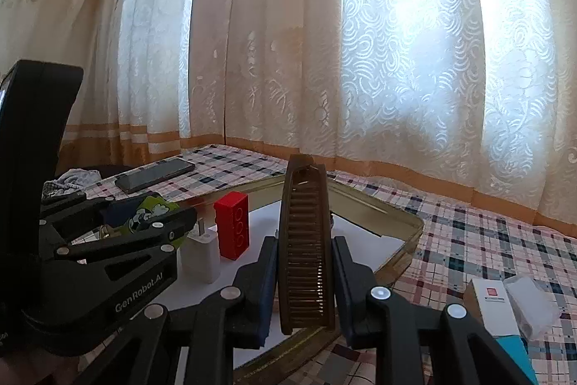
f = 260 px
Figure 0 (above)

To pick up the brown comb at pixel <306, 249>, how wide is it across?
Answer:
0.024 m
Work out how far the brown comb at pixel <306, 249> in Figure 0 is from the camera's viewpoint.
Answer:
0.113 m
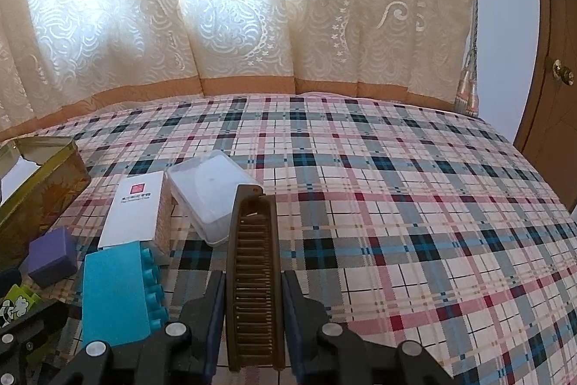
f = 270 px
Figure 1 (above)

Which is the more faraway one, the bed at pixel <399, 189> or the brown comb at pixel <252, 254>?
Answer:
the bed
